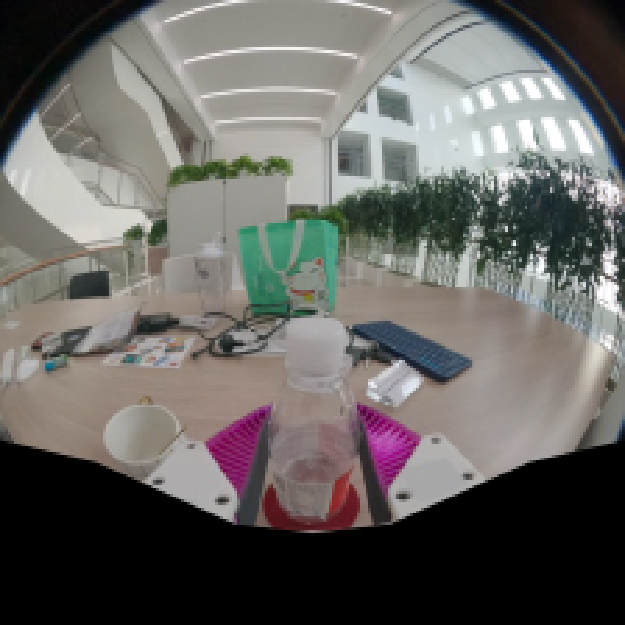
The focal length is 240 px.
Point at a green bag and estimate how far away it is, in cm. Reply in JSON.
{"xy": [283, 263], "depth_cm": 62.9}
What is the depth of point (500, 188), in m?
1.628
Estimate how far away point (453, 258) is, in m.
2.499
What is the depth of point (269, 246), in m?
0.618
